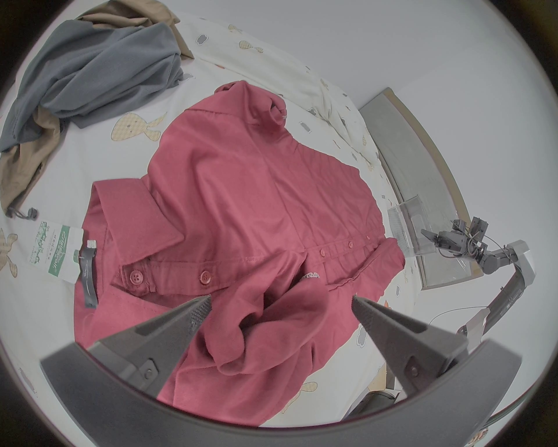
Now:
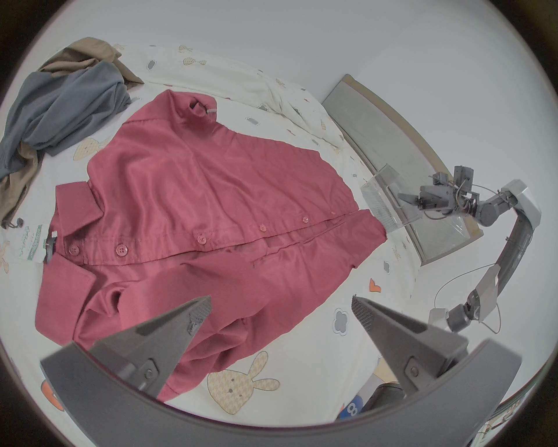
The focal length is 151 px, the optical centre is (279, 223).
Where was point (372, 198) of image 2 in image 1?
[394, 221]
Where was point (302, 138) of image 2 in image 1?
[345, 152]
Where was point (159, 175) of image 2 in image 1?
[234, 185]
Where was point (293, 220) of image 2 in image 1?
[342, 245]
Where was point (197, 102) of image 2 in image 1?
[274, 105]
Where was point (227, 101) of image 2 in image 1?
[280, 98]
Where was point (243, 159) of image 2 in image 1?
[305, 175]
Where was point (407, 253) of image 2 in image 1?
[413, 278]
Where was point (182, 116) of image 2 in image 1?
[256, 116]
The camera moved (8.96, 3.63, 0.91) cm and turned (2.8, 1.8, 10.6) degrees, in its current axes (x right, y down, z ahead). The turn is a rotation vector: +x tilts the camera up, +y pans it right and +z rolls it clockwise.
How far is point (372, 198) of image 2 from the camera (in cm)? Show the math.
In image 1: (394, 221)
Lens distortion: too large to triangulate
Depth: about 51.2 cm
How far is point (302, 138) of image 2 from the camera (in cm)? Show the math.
In image 1: (345, 152)
Lens distortion: too large to triangulate
Depth: about 50.3 cm
